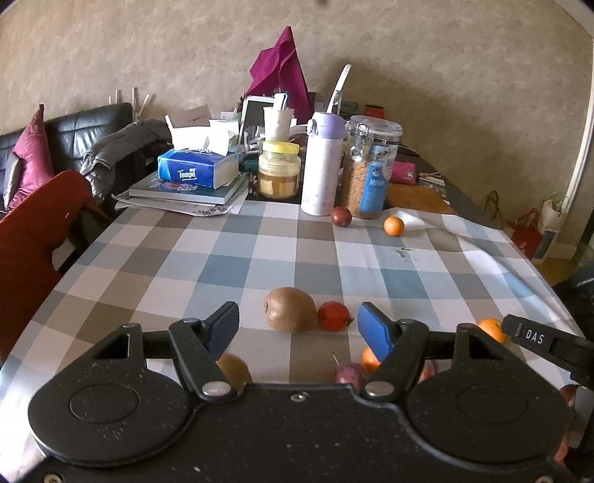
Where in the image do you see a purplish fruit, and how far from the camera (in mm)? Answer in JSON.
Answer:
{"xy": [349, 373], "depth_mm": 224}

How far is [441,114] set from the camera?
140.6 centimetres

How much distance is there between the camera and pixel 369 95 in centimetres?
138.6

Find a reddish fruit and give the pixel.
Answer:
(568, 394)

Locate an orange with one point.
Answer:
[371, 360]

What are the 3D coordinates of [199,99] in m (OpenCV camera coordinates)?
(-0.591, -0.845, 1.415)

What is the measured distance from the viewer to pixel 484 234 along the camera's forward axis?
0.541 meters

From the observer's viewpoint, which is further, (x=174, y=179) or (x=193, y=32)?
(x=193, y=32)

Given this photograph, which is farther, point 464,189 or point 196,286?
point 464,189

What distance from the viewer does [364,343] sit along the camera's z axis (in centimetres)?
28.9

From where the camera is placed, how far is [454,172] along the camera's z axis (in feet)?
5.209

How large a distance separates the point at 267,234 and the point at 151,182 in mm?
326

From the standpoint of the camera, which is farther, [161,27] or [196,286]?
[161,27]

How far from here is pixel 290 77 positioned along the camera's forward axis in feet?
2.600

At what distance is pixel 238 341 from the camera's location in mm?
276

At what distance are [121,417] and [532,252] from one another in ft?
8.471

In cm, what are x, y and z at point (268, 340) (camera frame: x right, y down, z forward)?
(-3.3, 10.5, 28.2)

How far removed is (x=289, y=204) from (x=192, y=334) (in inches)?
18.94

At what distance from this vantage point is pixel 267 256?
1.334 feet

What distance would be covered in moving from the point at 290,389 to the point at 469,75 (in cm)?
191.6
